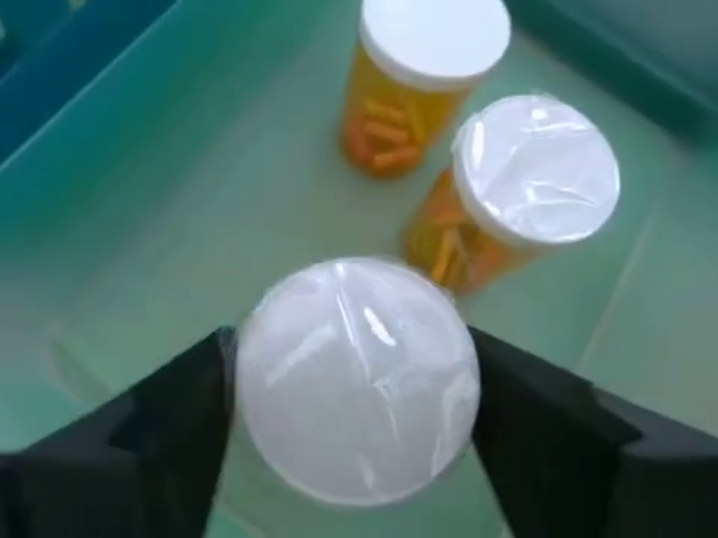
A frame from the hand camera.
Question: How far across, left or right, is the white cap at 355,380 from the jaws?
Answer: left 2 millimetres

